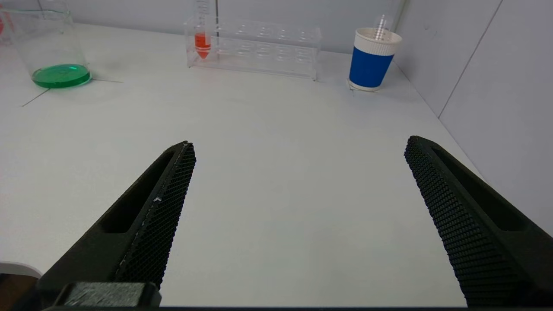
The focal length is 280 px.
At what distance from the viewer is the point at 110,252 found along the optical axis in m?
0.071

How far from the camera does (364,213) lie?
0.279 metres

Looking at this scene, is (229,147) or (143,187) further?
(229,147)

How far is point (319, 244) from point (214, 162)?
147mm

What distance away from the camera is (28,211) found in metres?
0.243

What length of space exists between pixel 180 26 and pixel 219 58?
21.3cm

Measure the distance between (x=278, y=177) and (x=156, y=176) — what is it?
0.211 m

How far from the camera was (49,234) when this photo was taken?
227mm

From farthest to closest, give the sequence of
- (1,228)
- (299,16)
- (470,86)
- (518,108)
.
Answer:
(299,16), (470,86), (518,108), (1,228)

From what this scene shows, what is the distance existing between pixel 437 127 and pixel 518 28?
0.154 metres

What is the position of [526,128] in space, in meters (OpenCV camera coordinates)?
(0.263, -0.033, 0.296)

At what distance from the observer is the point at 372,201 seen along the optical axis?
0.293 metres

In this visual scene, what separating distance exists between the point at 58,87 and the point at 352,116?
1.422 feet

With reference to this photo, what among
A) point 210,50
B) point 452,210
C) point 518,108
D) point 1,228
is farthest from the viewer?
point 210,50

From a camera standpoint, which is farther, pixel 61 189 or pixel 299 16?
pixel 299 16

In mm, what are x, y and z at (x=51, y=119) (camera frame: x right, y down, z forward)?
(-282, -49, 347)

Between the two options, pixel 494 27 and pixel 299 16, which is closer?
pixel 494 27

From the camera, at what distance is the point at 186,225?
247mm

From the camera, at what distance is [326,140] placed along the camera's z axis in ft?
1.218

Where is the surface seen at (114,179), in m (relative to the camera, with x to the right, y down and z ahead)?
(-0.166, 0.020, 0.282)

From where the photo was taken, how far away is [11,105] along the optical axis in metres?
0.363

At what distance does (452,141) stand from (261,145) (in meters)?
0.278

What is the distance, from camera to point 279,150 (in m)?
0.346
